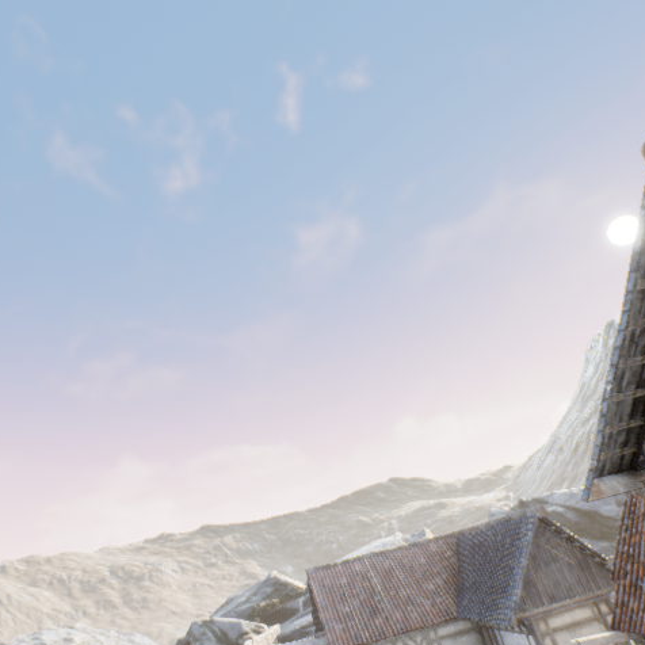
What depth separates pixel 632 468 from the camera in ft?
20.6

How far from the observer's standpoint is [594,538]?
29.1 meters

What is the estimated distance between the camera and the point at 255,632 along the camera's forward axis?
1161 inches

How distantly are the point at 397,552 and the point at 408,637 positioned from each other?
4.30m

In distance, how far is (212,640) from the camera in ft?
94.1

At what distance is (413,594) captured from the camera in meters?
18.3

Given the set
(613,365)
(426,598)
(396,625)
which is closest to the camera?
(613,365)

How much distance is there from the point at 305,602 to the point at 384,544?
8586 mm

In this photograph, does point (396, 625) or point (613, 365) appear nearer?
point (613, 365)

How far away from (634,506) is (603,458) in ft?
28.0

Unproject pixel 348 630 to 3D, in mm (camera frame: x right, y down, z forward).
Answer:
(1017, 12639, 16744)

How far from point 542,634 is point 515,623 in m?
1.03

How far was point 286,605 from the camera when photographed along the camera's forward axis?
112 feet

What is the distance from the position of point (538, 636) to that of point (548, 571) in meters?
2.10

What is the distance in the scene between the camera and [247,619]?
1298 inches

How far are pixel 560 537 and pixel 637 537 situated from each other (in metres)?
4.49

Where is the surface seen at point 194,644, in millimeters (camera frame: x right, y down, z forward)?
(-9266, 23195, 28622)

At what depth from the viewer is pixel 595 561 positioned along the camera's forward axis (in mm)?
15267

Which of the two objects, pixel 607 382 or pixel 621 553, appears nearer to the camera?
pixel 607 382

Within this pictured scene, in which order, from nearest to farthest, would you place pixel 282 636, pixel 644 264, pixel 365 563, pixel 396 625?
pixel 644 264
pixel 396 625
pixel 365 563
pixel 282 636

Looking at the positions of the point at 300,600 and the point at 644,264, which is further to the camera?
the point at 300,600

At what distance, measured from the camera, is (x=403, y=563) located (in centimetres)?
2005

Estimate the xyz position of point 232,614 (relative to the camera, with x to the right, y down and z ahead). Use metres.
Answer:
(-7.48, 24.03, 33.08)
